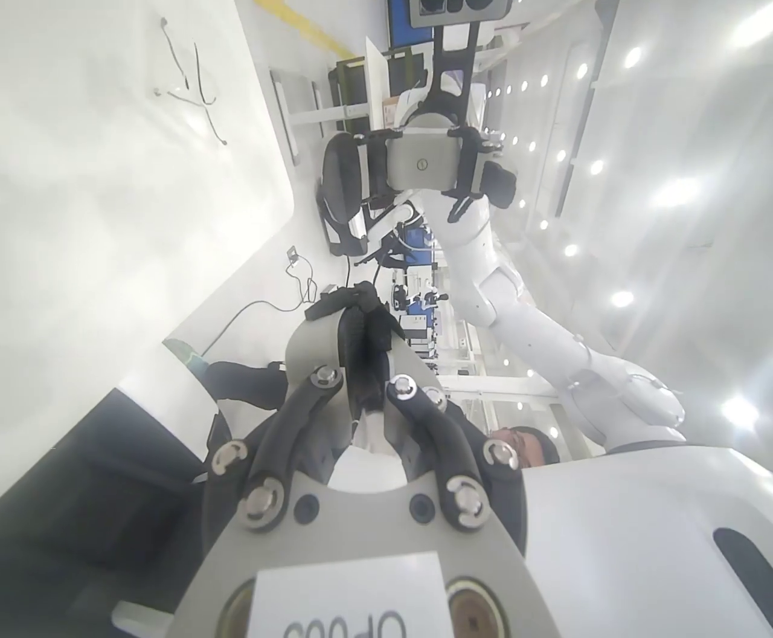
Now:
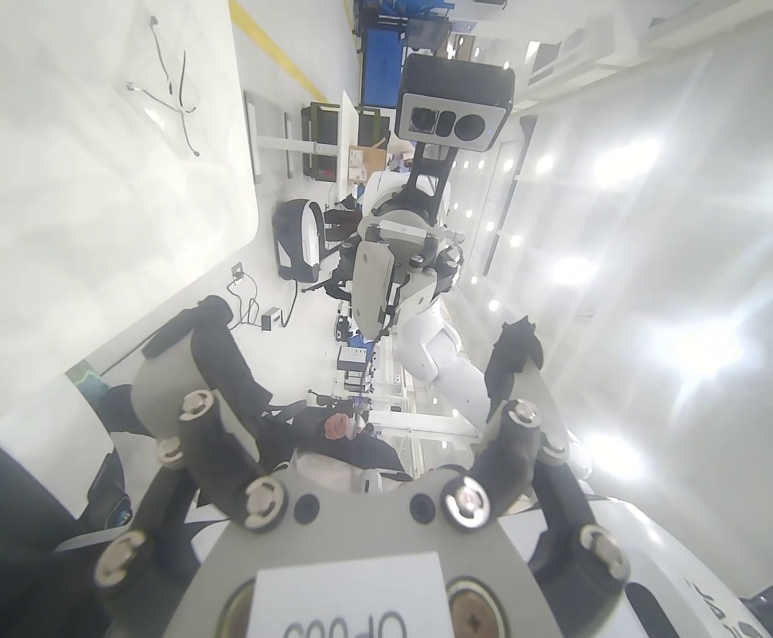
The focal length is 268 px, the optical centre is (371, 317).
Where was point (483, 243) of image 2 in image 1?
[553, 179]
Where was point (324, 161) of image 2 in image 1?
[358, 124]
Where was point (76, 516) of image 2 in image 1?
[202, 459]
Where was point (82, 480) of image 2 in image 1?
[200, 433]
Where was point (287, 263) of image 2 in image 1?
[336, 239]
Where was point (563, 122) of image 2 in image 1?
out of view
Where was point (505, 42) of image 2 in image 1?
out of view
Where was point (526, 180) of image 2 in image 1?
[608, 85]
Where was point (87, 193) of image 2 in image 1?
[144, 195]
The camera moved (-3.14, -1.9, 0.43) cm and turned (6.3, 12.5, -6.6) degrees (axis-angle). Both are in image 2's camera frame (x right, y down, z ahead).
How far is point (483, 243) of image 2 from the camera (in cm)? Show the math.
In image 1: (553, 179)
Lens distortion: small
Corrected for the turn = (553, 179) rotated by (-6.3, -12.5, 6.6) degrees = (483, 242)
Parallax in y = 242 - 243 = -1 px, too small to triangulate
Depth ≈ 583.1 cm
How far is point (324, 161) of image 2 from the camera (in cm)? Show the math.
In image 1: (358, 124)
Lens distortion: small
Corrected for the turn = (358, 124) rotated by (-6.3, -12.5, 6.6) degrees = (321, 158)
Parallax in x = 321 - 324 = -3 px, too small to triangulate
Depth ≈ 281.7 cm
